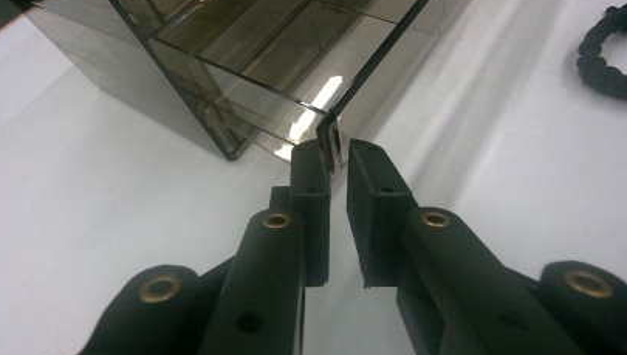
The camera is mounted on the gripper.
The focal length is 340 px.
Q1. Estimate how far from the lens the point at 494,13 is. Tell me briefly.
A1. Maybe 185 millimeters.

Q2. What's the camera's distance to the point at 3,321? Tell me briefly.
A2. It's roughly 147 millimeters from the lens.

Q3. Judging by depth only, is the point at 508,165 nearer to the viewer than the point at 71,151?
A3. Yep

